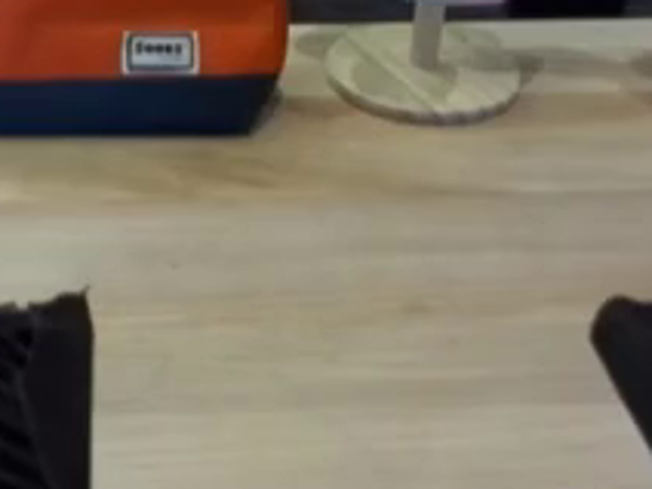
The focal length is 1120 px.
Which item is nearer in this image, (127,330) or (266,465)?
(266,465)

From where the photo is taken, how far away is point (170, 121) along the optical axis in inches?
21.89

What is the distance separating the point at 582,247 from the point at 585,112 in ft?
0.398

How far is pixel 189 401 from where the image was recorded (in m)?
0.414

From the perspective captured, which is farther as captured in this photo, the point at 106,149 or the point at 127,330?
the point at 106,149

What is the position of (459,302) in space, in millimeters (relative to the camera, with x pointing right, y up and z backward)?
(52, -24, -478)

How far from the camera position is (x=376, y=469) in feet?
1.313

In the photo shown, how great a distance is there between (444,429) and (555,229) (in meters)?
0.143

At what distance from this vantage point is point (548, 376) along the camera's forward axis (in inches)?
17.70

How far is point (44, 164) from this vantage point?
0.531 metres

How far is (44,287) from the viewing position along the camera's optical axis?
0.456m

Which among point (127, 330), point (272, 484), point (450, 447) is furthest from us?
point (127, 330)

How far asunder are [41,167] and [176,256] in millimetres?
96

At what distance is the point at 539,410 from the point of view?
17.06 inches

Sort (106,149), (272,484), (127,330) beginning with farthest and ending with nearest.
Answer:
1. (106,149)
2. (127,330)
3. (272,484)

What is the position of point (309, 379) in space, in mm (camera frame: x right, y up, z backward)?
(-7, -51, -432)

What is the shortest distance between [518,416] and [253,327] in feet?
0.338

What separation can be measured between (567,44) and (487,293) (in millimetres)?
244

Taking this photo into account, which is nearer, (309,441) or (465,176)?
(309,441)

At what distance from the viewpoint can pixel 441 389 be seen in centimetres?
43.6

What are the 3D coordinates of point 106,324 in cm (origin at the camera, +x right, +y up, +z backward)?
(-8.7, -3.2, -44.1)

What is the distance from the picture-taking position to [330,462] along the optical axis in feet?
1.308

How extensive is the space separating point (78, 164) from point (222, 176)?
71mm
